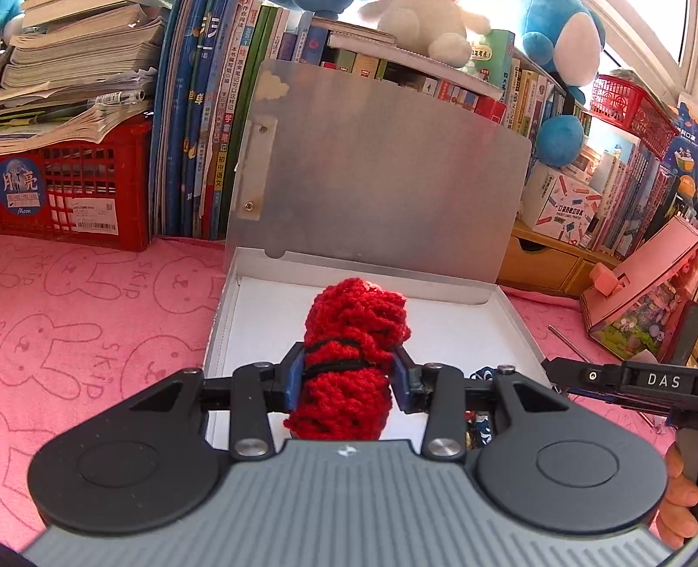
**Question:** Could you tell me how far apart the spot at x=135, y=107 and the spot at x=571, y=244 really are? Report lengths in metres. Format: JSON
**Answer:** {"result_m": 0.587}

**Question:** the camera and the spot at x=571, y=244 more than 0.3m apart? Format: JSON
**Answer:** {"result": true}

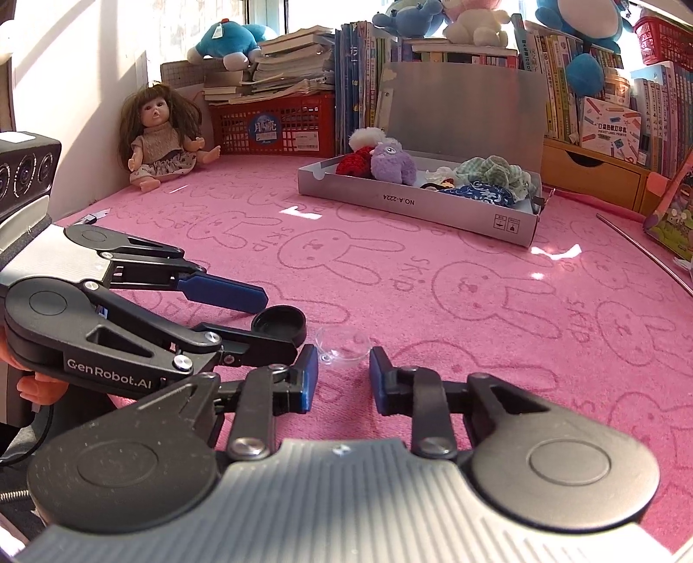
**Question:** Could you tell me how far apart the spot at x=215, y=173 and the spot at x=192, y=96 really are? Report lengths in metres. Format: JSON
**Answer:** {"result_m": 0.323}

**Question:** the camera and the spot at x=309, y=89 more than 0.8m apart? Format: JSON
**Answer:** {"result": false}

